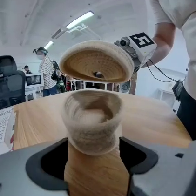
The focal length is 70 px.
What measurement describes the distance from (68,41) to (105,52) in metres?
4.87

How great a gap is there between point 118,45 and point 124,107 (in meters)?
0.26

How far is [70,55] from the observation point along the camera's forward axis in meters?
0.09

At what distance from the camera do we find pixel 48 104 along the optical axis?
0.32m

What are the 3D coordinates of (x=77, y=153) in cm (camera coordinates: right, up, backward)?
(-3.6, -10.4, -10.4)

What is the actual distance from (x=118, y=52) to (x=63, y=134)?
0.19m

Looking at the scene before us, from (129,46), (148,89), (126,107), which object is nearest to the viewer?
(129,46)

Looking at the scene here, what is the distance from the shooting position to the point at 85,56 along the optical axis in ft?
0.30

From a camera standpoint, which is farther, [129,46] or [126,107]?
[126,107]

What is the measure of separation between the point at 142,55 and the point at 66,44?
201.45 inches

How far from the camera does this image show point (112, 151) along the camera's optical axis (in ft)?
0.36

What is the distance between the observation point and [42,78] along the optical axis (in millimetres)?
1045

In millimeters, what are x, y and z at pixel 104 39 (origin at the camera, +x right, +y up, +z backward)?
(341, 2632, -2722)

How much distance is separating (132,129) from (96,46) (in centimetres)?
21.1

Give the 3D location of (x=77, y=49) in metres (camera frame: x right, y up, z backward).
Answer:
(-0.026, 0.063, -0.079)

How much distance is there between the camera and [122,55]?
84 millimetres

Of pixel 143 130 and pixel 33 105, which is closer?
pixel 143 130

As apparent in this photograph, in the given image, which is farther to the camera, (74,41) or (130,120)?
(74,41)

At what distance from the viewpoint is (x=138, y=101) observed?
1.367ft

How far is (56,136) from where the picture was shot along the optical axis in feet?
0.44

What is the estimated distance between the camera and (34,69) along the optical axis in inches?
135.74

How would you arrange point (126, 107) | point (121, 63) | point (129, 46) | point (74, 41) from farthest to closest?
point (74, 41)
point (126, 107)
point (129, 46)
point (121, 63)

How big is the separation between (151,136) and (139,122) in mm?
65
